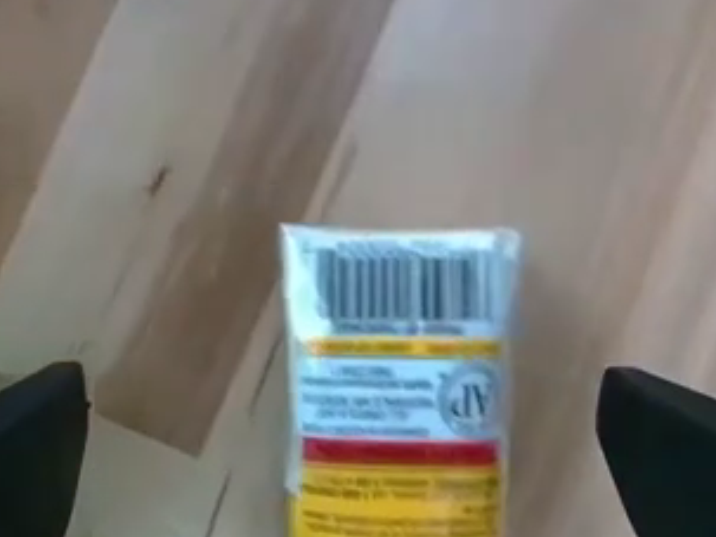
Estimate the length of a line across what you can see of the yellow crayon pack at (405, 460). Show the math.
Actual size ~ 3.3 cm
Endpoints: (287, 460), (504, 460)
Size in pixels = 504 - 287 = 217 px
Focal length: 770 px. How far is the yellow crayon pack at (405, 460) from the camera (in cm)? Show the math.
Depth = focal length * actual size / size in pixels = 770 * 3.3 / 217 = 11.7 cm
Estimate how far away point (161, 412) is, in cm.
13.0
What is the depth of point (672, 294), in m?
0.13
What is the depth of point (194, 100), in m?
0.13
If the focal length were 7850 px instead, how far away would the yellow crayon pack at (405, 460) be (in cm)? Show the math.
Depth = focal length * actual size / size in pixels = 7850 * 3.3 / 217 = 119.4 cm
